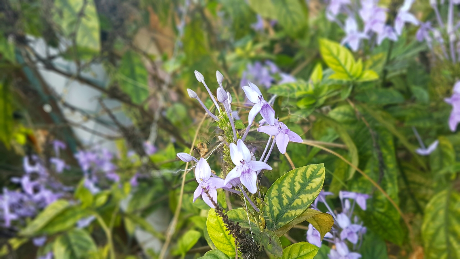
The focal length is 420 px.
Q: How long is the flower cluster @ (238, 144) in reality? I need it in mm.
A: about 79 mm
Q: To pick up the flower cluster @ (238, 144), how wide is it across? I need it in mm.
A: about 54 mm
Q: To pick up the green leaf @ (292, 195), how wide is it across? I need it in mm.
A: about 24 mm
Q: What's the depth to the flower cluster @ (238, 144)? I need it in mm.
A: about 203 mm
Q: How far off is the green leaf @ (292, 195) from whoever took this picture? I need it in mm.
A: about 237 mm
